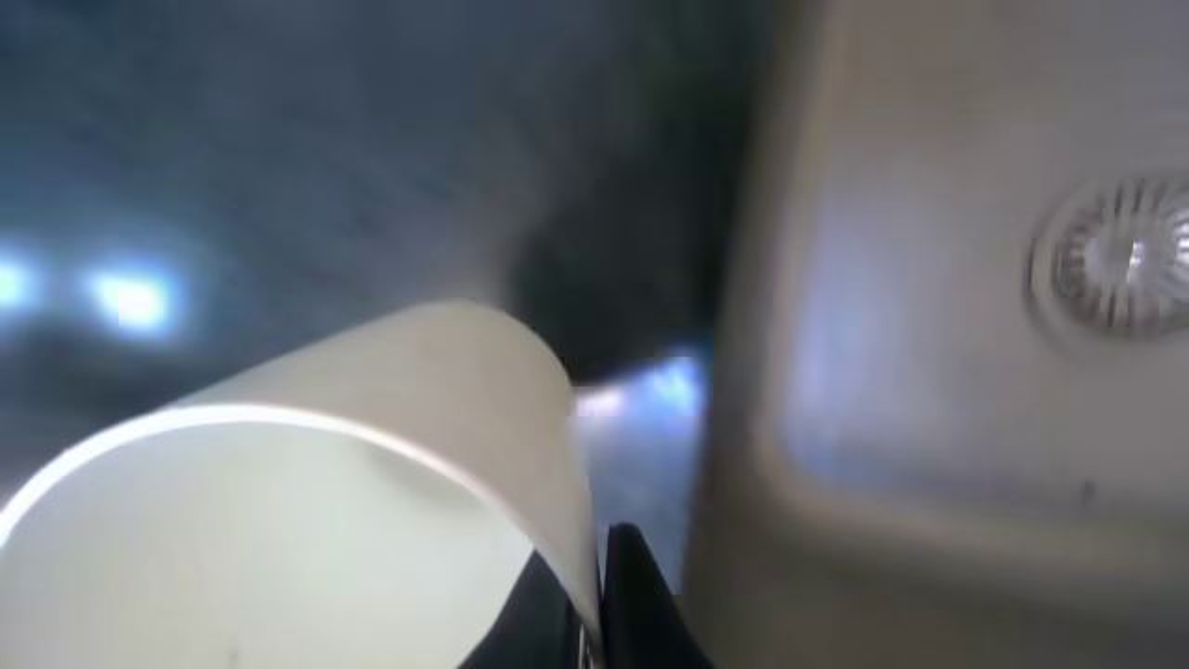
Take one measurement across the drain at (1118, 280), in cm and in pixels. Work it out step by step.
Real span ≈ 3.9 cm
Edge pixels: (1118, 183), (1118, 337)
Span in the image = 337 - 183 = 154 px
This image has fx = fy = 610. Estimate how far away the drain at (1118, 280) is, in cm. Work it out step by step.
Distance from the camera = focal length * real span / span in the image = 610 * 3.9 / 154 = 15.4 cm
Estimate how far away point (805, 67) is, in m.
0.154
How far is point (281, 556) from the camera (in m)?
0.105
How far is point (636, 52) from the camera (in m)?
0.159
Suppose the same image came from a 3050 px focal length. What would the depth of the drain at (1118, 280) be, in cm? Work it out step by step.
Distance from the camera = focal length * real span / span in the image = 3050 * 3.9 / 154 = 77.2 cm
